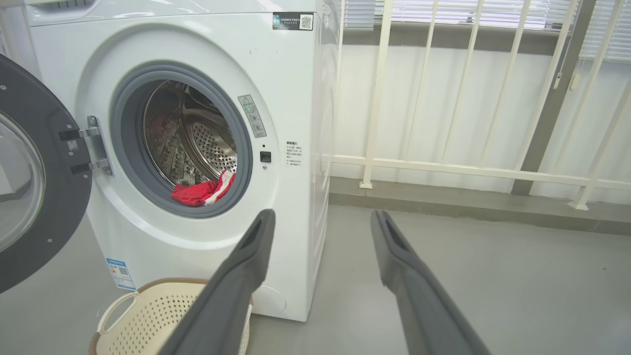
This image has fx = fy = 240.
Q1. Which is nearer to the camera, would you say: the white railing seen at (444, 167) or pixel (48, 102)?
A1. pixel (48, 102)

